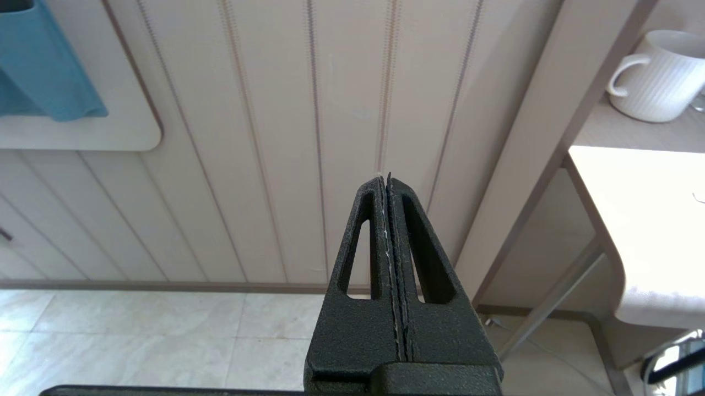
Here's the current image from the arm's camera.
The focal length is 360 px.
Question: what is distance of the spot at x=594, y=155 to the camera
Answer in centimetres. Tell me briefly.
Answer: Looks like 45.5 cm.

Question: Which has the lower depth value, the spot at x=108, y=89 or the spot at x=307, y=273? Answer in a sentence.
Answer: Pretty sure it's the spot at x=108, y=89.

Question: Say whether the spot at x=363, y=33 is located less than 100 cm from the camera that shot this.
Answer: Yes.

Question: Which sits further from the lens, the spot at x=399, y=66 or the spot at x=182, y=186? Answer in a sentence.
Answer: The spot at x=182, y=186, it's more distant.

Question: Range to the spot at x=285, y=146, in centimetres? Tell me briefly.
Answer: Estimated at 69.6 cm.

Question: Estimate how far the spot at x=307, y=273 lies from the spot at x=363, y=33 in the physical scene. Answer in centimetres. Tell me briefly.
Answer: Just about 68.5 cm.

